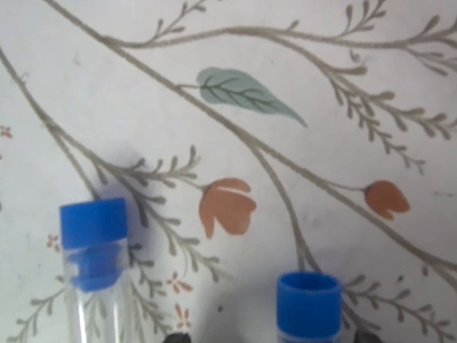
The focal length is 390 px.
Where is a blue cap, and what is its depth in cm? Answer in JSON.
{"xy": [308, 293], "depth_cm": 8.9}
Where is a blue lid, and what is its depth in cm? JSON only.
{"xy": [94, 222], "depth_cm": 9.6}
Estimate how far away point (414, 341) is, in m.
0.097
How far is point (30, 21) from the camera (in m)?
0.116
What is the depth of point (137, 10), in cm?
11.3
